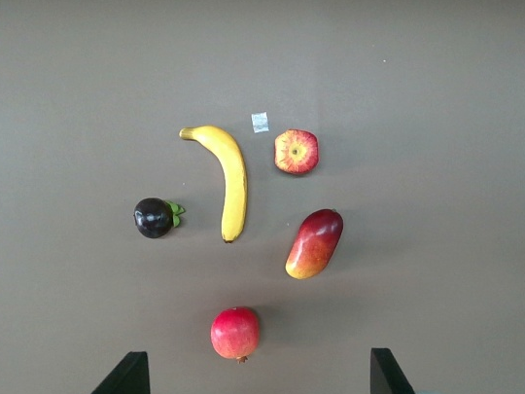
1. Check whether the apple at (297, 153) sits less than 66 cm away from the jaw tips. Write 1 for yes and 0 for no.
1
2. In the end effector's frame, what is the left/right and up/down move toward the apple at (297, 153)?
right: 2.6 cm, up: 11.9 cm
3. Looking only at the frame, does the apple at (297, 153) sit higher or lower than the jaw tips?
higher
